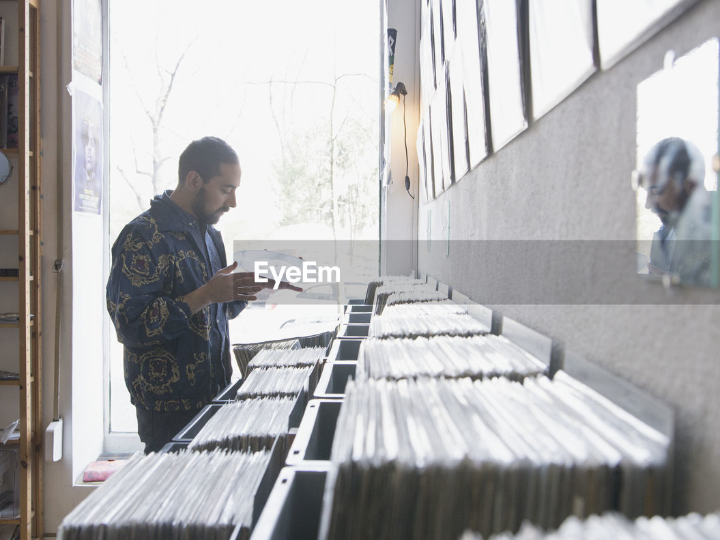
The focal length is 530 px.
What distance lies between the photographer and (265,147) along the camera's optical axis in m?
3.84

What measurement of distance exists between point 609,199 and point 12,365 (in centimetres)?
409

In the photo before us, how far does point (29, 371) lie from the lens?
3.38 metres

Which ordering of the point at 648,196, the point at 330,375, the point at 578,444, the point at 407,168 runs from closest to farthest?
the point at 578,444
the point at 648,196
the point at 330,375
the point at 407,168

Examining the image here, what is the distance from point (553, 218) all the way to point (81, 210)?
11.8ft

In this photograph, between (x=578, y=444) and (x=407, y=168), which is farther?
(x=407, y=168)

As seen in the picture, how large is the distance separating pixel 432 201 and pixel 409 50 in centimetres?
154

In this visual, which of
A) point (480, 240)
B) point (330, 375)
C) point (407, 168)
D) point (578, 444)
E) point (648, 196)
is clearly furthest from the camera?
point (407, 168)

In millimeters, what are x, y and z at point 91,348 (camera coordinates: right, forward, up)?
(-1865, 3723, -545)

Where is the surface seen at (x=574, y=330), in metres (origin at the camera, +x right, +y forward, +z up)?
(0.26, 0.64, -0.07)

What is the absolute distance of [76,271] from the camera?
3.56 metres

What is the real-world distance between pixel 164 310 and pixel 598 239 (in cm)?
160

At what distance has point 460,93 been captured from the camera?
4.77 feet

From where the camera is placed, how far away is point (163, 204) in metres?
2.08

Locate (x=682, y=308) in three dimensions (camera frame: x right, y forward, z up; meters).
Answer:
(0.26, 0.44, -0.03)

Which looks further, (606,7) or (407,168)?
(407,168)

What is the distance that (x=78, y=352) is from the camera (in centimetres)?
359

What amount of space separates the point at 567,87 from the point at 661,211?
0.27 m

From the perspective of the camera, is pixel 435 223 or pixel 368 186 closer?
pixel 435 223

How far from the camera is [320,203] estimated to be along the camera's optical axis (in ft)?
12.8

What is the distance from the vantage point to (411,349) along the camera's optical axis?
29.1 inches

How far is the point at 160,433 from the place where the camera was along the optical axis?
2.03 m

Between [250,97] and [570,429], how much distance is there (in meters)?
3.83
